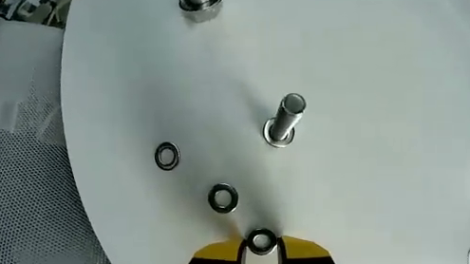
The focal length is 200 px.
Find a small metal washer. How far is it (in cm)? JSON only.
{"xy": [166, 147], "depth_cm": 12.8}
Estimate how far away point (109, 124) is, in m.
0.131
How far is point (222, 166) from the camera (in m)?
0.128
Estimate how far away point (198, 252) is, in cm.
8.6
